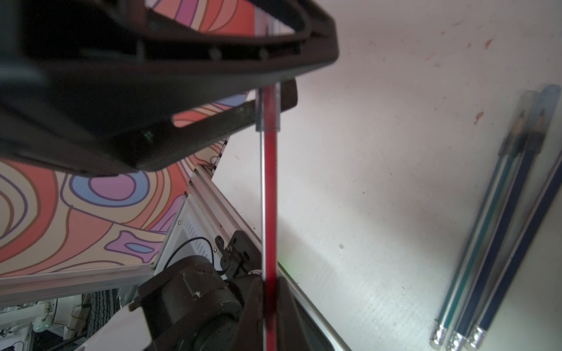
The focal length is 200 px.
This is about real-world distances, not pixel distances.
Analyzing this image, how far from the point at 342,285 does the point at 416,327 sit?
2.65 inches

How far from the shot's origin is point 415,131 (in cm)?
20.6

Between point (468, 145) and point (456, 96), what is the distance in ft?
0.151

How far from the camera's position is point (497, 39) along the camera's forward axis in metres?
0.183

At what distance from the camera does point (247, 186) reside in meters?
0.344

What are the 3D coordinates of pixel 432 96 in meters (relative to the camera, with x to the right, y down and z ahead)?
(0.149, -0.073, 0.203)

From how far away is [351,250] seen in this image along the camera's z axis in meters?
0.221

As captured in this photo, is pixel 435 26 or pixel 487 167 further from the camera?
pixel 435 26

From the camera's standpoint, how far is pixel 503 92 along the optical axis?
17.4 cm

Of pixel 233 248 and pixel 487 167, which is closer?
pixel 487 167

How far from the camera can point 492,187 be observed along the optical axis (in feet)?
0.548

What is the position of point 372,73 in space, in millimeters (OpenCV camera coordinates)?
(109, -115, 245)

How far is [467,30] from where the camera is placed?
0.197m

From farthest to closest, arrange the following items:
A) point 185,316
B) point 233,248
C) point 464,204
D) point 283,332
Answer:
point 233,248, point 464,204, point 185,316, point 283,332

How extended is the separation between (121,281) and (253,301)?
21.41 inches

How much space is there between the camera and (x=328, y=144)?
263 millimetres

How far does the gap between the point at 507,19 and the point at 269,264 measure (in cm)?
27.5
